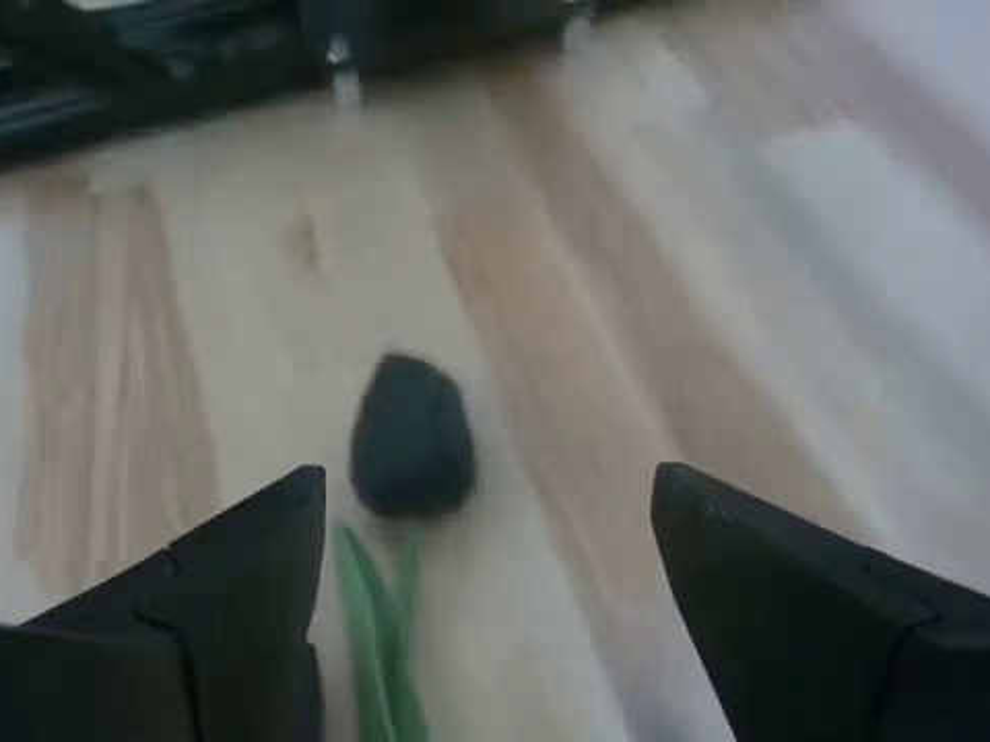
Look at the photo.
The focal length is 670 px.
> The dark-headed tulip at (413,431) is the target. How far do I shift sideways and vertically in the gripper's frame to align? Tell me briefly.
The gripper should go 1.4 cm left and 2.2 cm down.
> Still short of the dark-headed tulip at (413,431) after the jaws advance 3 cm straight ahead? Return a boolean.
true
